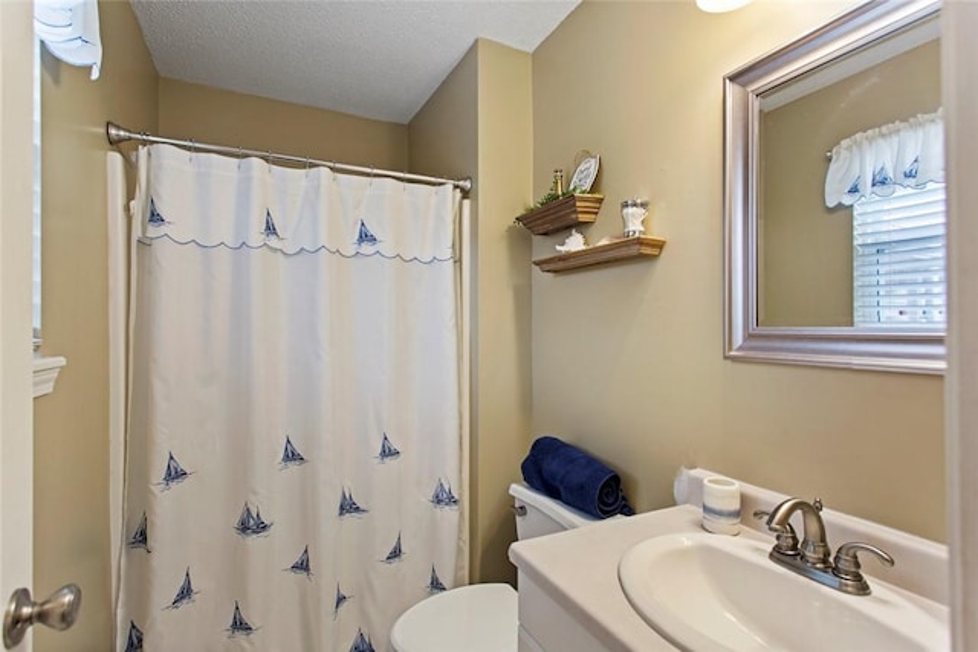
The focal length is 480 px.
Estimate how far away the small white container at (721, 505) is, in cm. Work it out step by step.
Endpoints: (721, 476), (721, 533)
True span ≈ 11.8 cm
Span in pixels = 533 - 476 = 57 px
Distance from the camera = focal length · true span / span in pixels = 480 · 11.8 / 57 = 99.4 cm
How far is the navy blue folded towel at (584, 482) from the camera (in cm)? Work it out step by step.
Endpoints: (523, 459), (634, 512)
True span ≈ 34.7 cm
Span in pixels = √((634 - 523)² + (512 - 459)²) = 123 px
Distance from the camera = focal length · true span / span in pixels = 480 · 34.7 / 123 = 135.4 cm
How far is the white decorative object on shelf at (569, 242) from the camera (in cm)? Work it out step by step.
Endpoints: (555, 245), (586, 245)
True span ≈ 9.9 cm
Span in pixels = 586 - 555 = 31 px
Distance from the camera = focal length · true span / span in pixels = 480 · 9.9 / 31 = 153.3 cm
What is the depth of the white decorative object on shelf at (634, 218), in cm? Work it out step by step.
Endpoints: (635, 198), (635, 237)
True span ≈ 10.3 cm
Span in pixels = 237 - 198 = 39 px
Distance from the camera = focal length · true span / span in pixels = 480 · 10.3 / 39 = 126.8 cm
